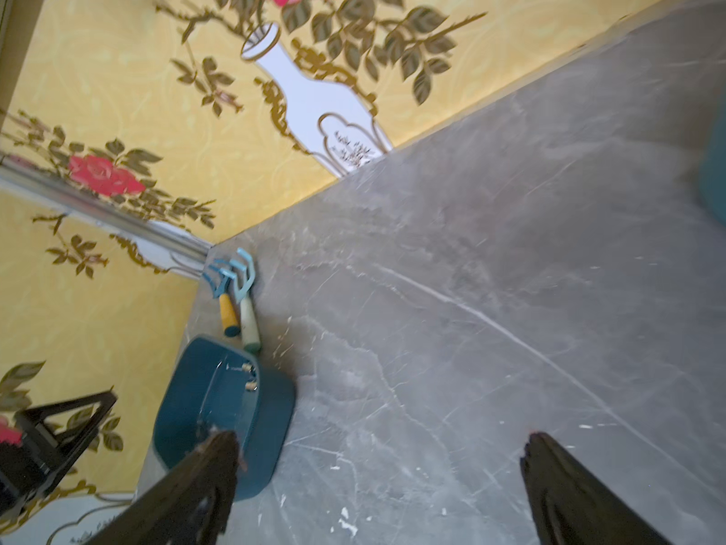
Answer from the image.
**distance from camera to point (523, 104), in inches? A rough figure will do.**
Estimated at 14 in.

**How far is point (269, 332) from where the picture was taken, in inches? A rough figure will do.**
Approximately 19 in.

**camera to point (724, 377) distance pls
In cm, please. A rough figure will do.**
Roughly 18 cm from the viewpoint.

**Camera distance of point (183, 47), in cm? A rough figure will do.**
Somewhere near 39 cm.

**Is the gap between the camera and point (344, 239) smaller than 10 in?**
nope

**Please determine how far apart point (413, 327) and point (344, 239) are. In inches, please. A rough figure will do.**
I'd say 7 in.

